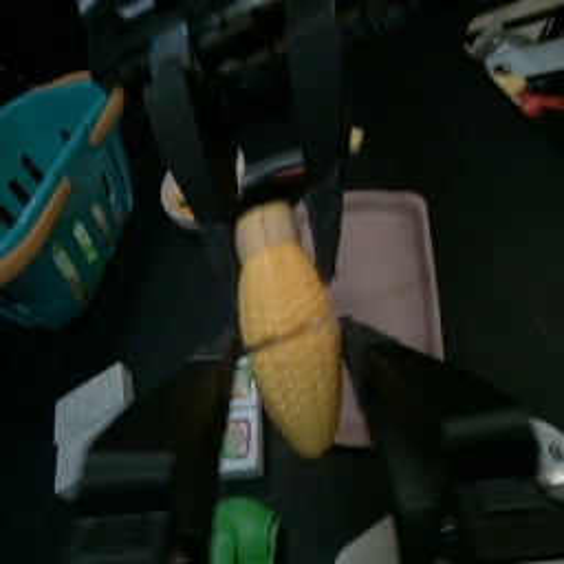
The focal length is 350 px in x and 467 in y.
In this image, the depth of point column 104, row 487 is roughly 6.9 cm.
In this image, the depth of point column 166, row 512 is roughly 7.0 cm.
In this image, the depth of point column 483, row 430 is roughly 7.3 cm.
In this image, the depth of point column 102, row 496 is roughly 6.9 cm.
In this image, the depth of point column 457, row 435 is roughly 7.3 cm.
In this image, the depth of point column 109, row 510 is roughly 6.9 cm.
